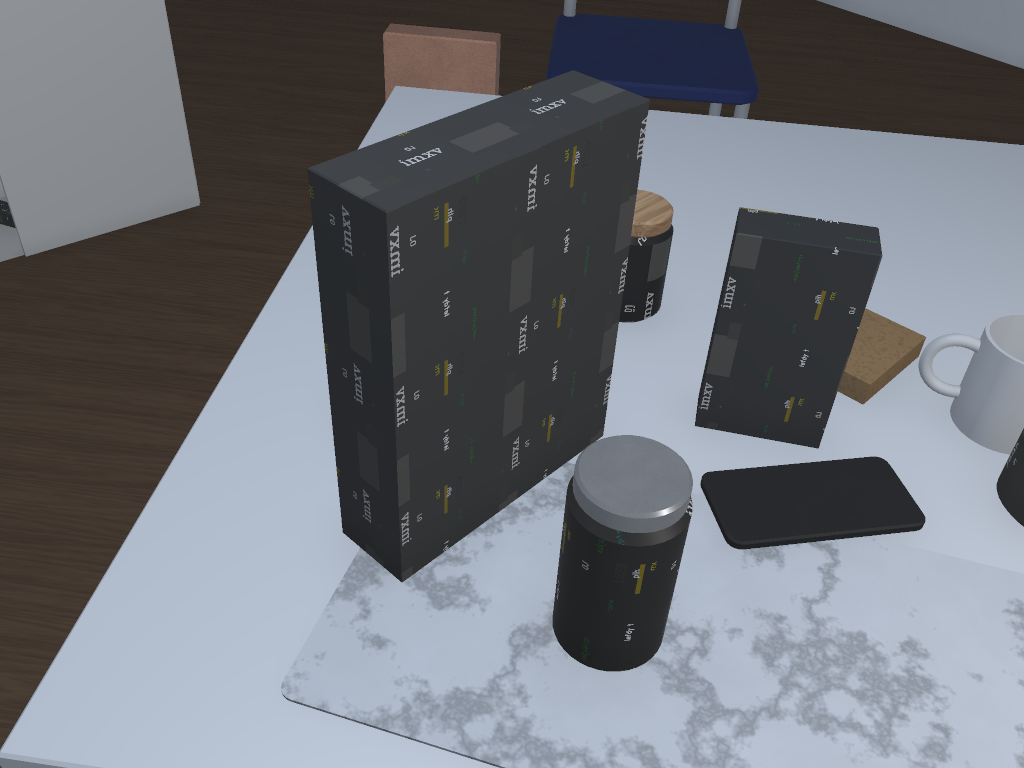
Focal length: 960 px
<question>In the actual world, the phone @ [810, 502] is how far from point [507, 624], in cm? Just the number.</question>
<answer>24.0</answer>
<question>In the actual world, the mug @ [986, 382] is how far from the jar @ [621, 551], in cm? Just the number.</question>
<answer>39.1</answer>
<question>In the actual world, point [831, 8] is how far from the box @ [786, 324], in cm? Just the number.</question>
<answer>370.6</answer>
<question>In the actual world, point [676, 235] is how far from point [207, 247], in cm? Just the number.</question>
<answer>155.9</answer>
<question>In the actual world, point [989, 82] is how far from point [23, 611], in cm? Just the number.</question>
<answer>334.3</answer>
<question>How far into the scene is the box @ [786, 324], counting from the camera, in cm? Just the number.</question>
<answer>68.1</answer>
